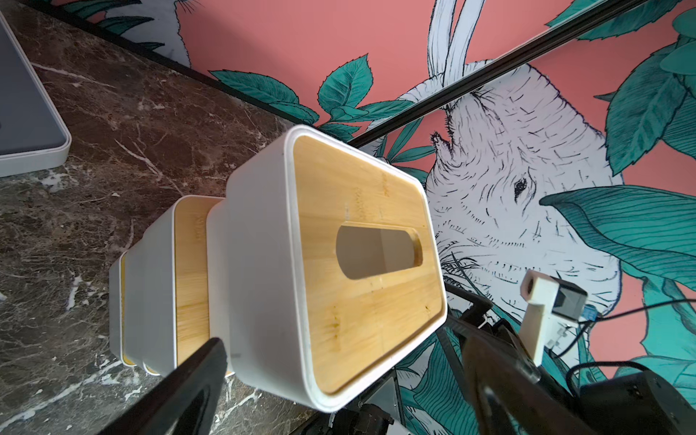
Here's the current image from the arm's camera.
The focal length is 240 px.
how far the bamboo-lidded box at (327,299) from gripper fingers
Answer in a sentence.
I'd put it at 26 millimetres.
